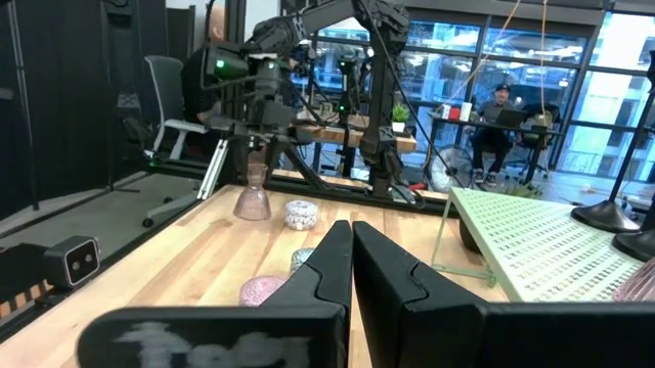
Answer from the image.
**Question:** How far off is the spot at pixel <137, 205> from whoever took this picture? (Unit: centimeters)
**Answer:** 261.9cm

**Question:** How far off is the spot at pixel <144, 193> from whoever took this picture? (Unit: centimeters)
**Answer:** 285.5cm

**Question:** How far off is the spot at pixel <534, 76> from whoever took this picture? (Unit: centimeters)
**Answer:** 386.0cm

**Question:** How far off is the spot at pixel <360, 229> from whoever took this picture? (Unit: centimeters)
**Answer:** 9.7cm

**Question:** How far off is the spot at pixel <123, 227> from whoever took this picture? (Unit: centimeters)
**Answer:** 226.6cm

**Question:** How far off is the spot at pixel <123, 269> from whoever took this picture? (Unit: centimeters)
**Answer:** 43.3cm

